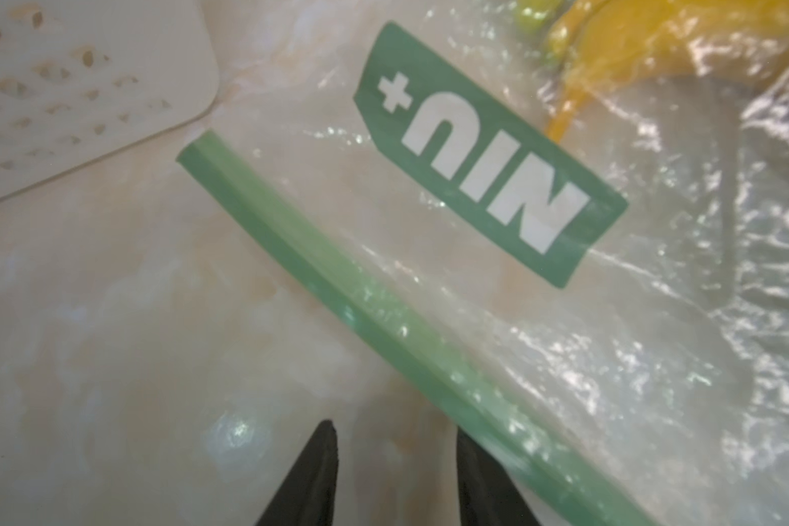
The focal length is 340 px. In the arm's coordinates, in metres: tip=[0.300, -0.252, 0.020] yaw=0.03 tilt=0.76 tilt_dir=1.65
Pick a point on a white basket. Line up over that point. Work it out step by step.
White basket: at (67, 63)
Spot straight below the gripper: (400, 431)
Error right in the picture ≈ -0.086 m
Error up in the picture ≈ 0.092 m
Picture right, in the arm's axes = (cos(yaw), sin(yaw)) = (cos(0.03), sin(0.03)) = (1.000, 0.030)
Picture up, in the arm's axes = (-sin(yaw), cos(yaw)) = (-0.030, 1.000)
Move = error right × picture right + error up × picture up = -0.086 × (1.000, 0.030) + 0.092 × (-0.030, 1.000) = (-0.089, 0.089) m
Goal = tip + move = (0.300, -0.252) + (-0.089, 0.089) = (0.211, -0.163) m
Distance to move = √((-0.089)² + 0.089²) = 0.126 m
Lined up before the move (within 0.02 m)? 0.126 ≥ 0.02, so no
